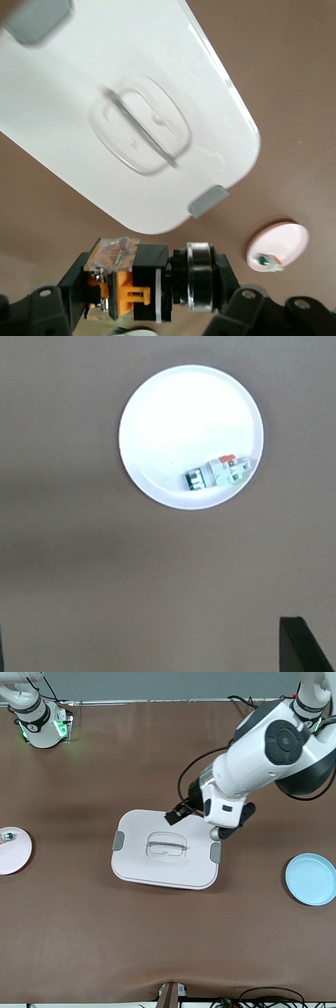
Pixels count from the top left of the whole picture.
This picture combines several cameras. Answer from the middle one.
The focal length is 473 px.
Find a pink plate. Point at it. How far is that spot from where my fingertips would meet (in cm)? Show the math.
Where the fingertips would meet: at (141, 627), depth ≈ 16.4 cm
Pink plate: at (159, 418), depth ≈ 60.8 cm
Ahead = object depth − fingertip depth = 60.8 − 16.4 = 44.4 cm
Right of the fingertips ≈ -0.6 cm
Down from the fingertips ≈ -10.8 cm
Distance = √(ahead² + right² + down²) = √(44.4² + (-0.6)² + (-10.8)²) = 45.7 cm
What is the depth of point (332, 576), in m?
0.648
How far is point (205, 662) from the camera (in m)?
0.660
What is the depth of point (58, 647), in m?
0.653
